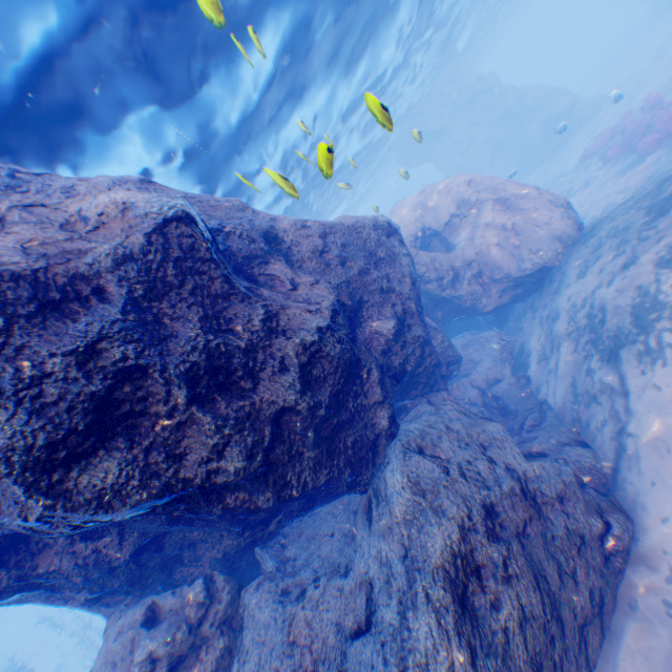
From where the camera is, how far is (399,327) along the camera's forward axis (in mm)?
7137

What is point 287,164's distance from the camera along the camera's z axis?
17594 mm

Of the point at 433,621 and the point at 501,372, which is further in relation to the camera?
the point at 501,372

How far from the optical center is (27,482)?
9.56 ft

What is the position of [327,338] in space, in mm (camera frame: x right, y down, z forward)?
(-138, 41, 5211)

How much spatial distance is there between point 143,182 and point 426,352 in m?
6.83

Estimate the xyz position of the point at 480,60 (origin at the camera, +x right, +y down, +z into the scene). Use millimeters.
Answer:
(20853, -39811, 48531)

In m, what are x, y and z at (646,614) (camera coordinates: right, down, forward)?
(4.30, 3.87, 4.66)

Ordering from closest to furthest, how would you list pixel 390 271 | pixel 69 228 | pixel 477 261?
pixel 69 228 < pixel 390 271 < pixel 477 261

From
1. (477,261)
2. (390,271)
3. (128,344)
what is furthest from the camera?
(477,261)

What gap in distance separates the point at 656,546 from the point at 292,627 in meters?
5.37

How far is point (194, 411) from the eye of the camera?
389 centimetres

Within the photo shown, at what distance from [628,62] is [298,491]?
146 ft

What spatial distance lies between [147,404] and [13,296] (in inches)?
64.1

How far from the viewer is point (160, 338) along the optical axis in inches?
155

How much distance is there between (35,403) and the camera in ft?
9.98

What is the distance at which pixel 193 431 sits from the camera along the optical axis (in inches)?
151

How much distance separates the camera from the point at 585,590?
4.74 meters

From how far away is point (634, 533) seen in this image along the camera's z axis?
525 centimetres

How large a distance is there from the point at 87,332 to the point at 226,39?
31.0ft

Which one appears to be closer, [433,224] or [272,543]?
[272,543]

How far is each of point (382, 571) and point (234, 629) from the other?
267cm
